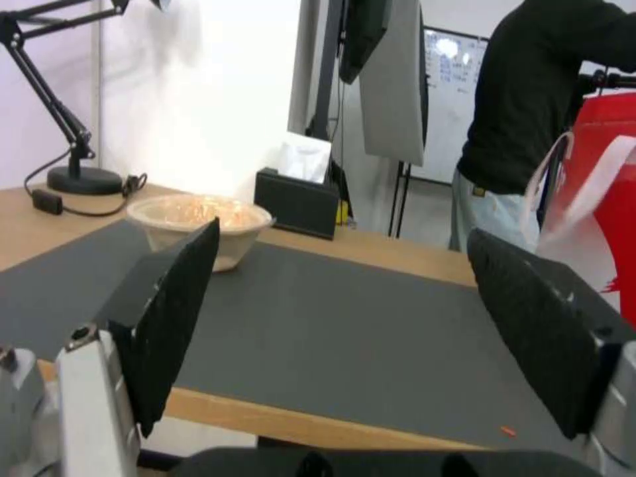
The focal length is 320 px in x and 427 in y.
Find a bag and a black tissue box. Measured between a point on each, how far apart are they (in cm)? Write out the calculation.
Bag: at (588, 234), depth ≈ 41.7 cm
Black tissue box: at (303, 207), depth ≈ 75.2 cm
Offset across the image ≈ 39.0 cm
Depth offset = 75.2 − 41.7 = 33.5 cm
Straight-line distance = √(offset across the image² + depth offset²) = √(39.0² + 33.5²) = 51.4 cm
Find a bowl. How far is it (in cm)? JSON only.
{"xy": [159, 224], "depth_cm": 40.1}
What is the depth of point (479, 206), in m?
1.311
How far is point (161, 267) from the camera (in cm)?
9.4
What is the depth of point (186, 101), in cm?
86.7
